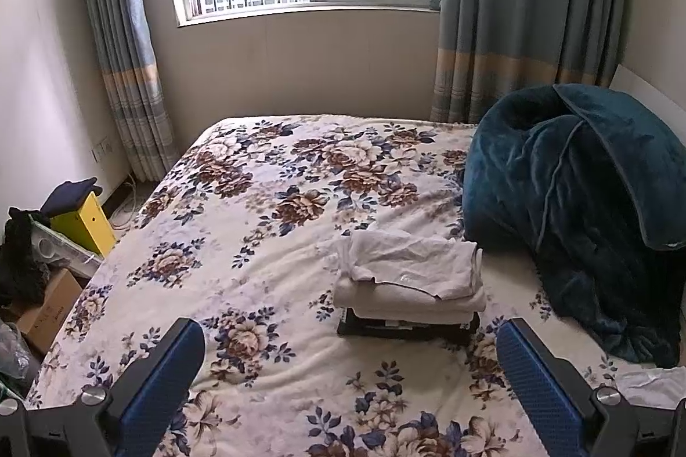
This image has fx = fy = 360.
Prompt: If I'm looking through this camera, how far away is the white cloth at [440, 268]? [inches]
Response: I'd estimate 26.4 in.

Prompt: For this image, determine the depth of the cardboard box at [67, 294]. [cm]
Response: Somewhere near 109.3 cm.

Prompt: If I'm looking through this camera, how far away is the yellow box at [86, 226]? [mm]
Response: I'd say 1245 mm.

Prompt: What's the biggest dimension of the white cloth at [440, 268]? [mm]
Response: I'd guess 275 mm.

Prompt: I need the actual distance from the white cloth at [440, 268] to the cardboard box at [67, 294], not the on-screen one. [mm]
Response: Roughly 1420 mm.

